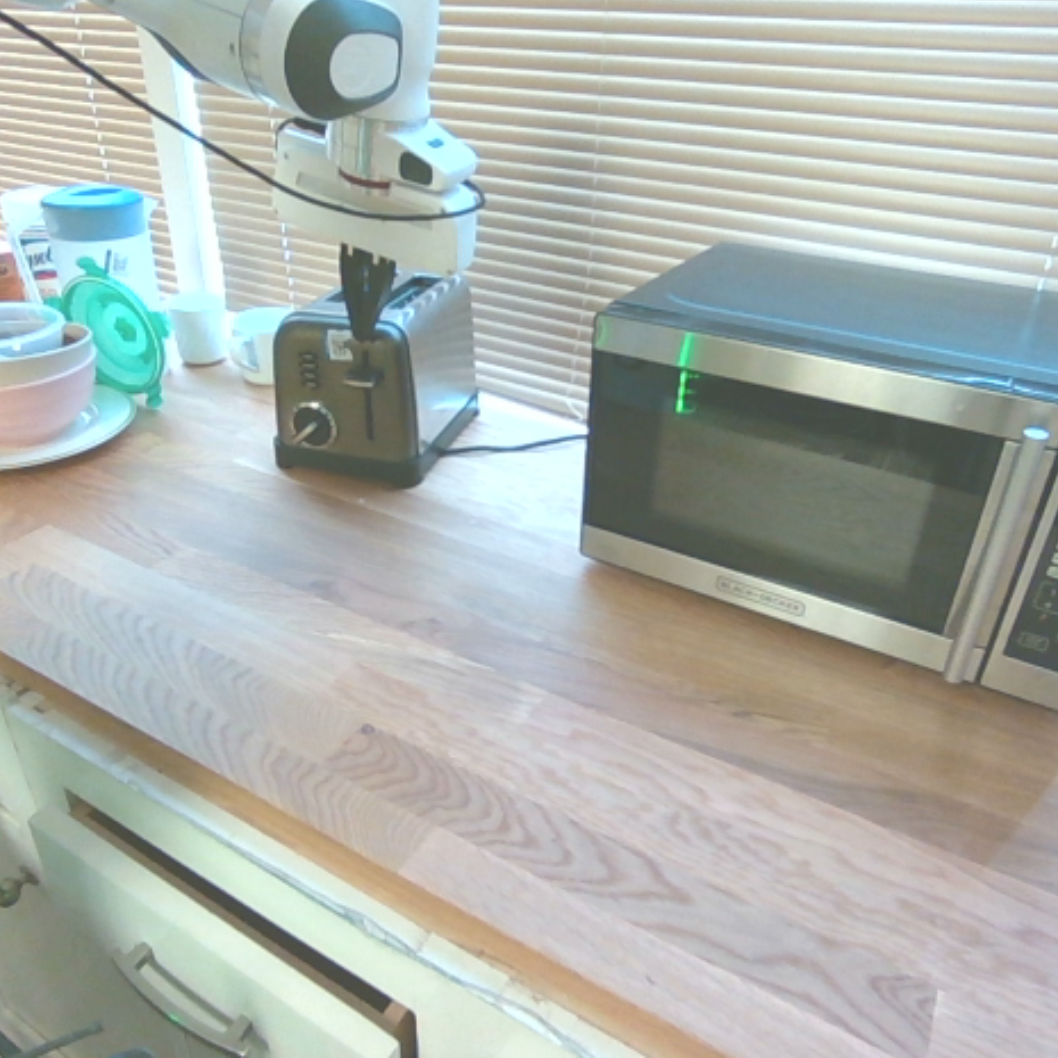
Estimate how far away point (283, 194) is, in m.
0.83
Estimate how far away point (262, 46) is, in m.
0.63
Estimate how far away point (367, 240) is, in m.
0.81
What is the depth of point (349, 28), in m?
0.62
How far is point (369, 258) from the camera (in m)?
0.83
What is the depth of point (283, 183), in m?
0.82
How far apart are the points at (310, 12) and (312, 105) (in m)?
0.06
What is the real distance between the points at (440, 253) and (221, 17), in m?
0.24
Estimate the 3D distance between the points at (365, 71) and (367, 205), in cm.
15.1
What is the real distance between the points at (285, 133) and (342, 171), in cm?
7.9
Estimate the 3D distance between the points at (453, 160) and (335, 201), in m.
0.13
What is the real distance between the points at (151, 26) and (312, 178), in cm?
18.4
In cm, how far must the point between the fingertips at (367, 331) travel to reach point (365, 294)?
4.5
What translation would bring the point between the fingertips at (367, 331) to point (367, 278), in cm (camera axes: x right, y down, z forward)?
0.7, -4.0, -4.6
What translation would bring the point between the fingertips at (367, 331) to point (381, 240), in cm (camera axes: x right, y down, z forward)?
2.4, -6.4, -8.4
